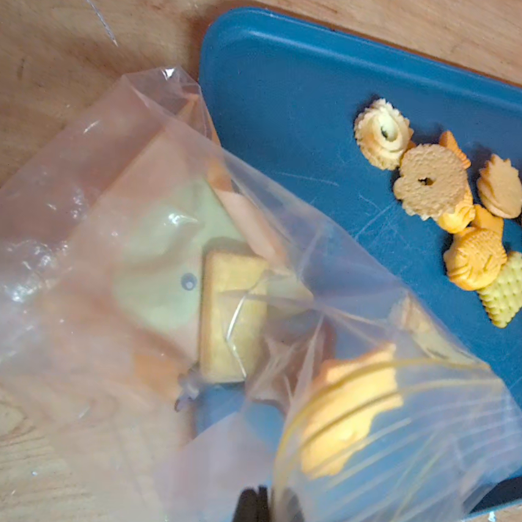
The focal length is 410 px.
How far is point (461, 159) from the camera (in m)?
0.247
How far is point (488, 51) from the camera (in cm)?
31.7
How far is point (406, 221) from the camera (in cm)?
25.9
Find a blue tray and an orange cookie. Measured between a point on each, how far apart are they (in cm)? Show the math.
Blue tray: pixel (293, 77), depth ≈ 23.7 cm
Orange cookie: pixel (431, 189), depth ≈ 24.5 cm
Difference across the image ≈ 10.2 cm
Depth difference = 24.5 - 23.7 = 0.8 cm
Straight-line distance = sqrt(difference across the image^2 + depth difference^2) = sqrt(10.2^2 + 0.8^2) = 10.2 cm
